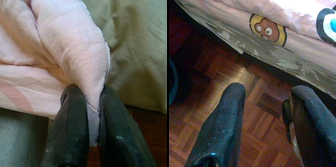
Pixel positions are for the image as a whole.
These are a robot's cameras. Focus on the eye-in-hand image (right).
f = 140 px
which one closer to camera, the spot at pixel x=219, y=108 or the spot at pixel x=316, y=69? spot at pixel x=219, y=108
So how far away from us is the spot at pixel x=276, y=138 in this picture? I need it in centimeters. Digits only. 66.1
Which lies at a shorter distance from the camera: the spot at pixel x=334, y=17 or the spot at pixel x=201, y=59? spot at pixel x=334, y=17
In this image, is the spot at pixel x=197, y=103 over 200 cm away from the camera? no
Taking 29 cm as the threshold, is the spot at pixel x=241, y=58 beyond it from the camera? yes
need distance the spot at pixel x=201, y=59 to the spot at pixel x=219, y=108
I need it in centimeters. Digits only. 74.8
